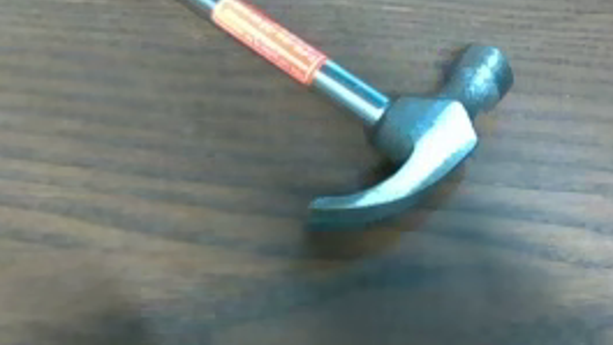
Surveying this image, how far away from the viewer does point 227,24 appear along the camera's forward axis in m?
0.21

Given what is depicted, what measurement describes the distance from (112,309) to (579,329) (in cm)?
11.0

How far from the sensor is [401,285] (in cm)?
18.2

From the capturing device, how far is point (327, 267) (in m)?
0.18

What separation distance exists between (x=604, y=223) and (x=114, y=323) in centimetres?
12.3

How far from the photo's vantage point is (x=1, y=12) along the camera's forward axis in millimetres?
217

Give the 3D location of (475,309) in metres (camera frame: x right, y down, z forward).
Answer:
(0.040, 0.032, 0.179)

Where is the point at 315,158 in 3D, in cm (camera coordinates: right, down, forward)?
(0.2, -0.4, 19.6)

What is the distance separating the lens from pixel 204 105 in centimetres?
20.4

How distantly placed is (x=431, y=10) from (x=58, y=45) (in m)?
0.11

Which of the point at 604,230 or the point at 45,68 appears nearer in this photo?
the point at 604,230

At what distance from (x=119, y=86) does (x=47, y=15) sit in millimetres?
34

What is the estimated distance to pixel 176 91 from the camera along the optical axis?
0.20 meters

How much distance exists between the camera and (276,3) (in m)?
0.22

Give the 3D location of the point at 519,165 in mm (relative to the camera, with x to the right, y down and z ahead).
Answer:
(55, -2, 196)

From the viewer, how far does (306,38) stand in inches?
8.41

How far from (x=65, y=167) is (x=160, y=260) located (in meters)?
0.04

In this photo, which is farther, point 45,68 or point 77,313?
point 45,68

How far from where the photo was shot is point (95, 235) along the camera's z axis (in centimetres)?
18.7

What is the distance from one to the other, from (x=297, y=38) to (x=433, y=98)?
0.04m
